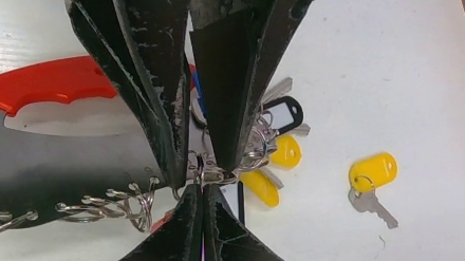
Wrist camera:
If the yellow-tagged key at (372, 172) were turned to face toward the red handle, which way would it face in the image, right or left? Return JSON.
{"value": "left"}
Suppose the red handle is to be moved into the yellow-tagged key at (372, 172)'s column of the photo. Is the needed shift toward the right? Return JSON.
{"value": "yes"}
